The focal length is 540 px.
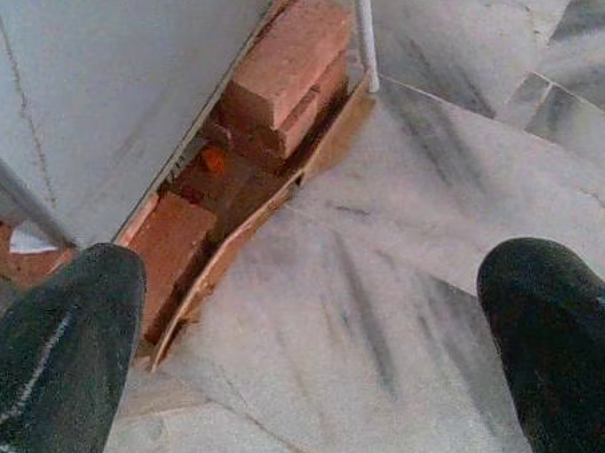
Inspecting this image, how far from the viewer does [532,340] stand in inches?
3.39

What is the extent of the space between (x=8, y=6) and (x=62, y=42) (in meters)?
0.055

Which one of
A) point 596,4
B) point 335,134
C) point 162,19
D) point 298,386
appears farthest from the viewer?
point 596,4

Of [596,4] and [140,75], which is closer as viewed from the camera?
[140,75]

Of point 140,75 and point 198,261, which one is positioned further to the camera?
point 198,261

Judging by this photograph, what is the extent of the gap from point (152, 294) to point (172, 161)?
0.195 meters

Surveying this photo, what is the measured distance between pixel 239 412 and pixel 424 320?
294 millimetres

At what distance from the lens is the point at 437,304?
31.67 inches

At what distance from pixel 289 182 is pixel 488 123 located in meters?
0.383

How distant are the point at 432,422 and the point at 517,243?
0.698 metres

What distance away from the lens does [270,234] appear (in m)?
0.849

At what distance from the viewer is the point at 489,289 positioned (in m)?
0.101

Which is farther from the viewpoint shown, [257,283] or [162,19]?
[257,283]

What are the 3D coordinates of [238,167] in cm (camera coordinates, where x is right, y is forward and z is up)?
(-10.5, 88.0, 9.5)

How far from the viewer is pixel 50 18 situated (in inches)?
15.76

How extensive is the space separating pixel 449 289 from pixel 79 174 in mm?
548

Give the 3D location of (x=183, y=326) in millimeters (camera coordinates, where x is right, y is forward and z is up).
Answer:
(-162, 729, -137)

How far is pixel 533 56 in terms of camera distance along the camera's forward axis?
1.006 m

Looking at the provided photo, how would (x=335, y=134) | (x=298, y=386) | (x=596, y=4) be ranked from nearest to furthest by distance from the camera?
(x=298, y=386) < (x=335, y=134) < (x=596, y=4)

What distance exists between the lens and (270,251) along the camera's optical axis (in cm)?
83.5

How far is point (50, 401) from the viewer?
6.2 cm

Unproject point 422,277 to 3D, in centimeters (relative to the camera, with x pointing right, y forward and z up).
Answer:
(18.1, 82.3, -7.7)

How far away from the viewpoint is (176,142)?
648mm
